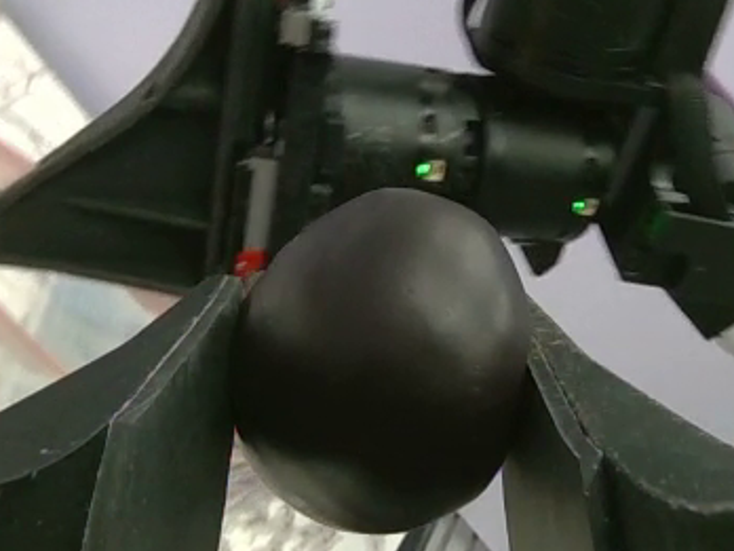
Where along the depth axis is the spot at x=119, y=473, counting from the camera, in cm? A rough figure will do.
8
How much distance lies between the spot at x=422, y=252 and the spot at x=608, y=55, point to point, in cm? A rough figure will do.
16
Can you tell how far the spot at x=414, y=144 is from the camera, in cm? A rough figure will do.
25
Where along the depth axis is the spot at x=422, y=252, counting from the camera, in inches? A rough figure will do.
4
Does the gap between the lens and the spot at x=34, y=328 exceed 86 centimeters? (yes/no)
no
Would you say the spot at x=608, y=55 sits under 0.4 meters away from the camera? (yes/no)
yes
